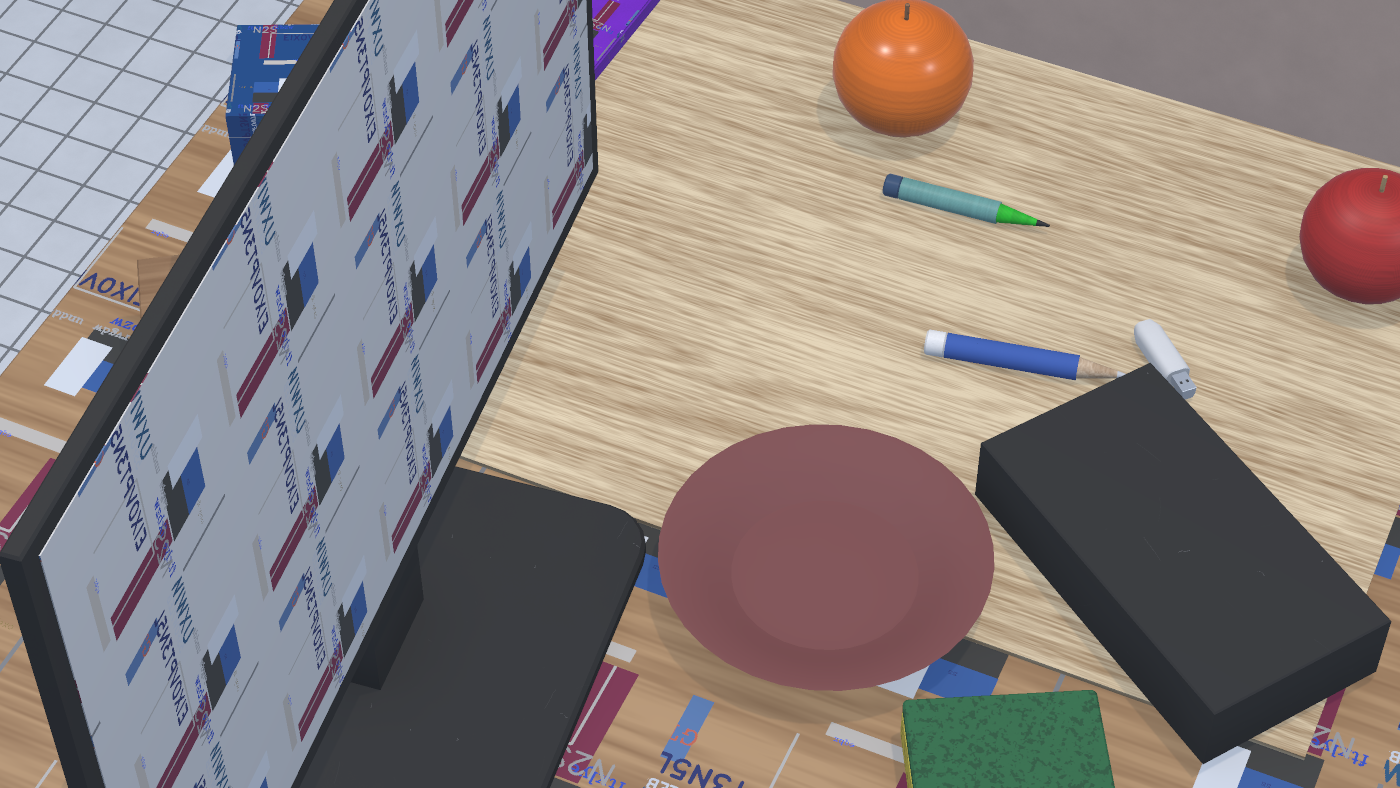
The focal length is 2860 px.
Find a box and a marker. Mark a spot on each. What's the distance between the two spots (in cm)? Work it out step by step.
Box: at (1180, 561), depth ≈ 132.9 cm
Marker: at (1014, 356), depth ≈ 145.2 cm
Difference across the image ≈ 11.6 cm
Depth difference = 145.2 − 132.9 = 12.3 cm
Total distance = √(difference across the image² + depth difference²) = √(11.6² + 12.3²) = 16.9 cm
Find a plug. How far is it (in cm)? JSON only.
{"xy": [1164, 356], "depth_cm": 145.1}
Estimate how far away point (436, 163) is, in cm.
118.8
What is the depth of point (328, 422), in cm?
113.2
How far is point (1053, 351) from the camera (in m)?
1.45
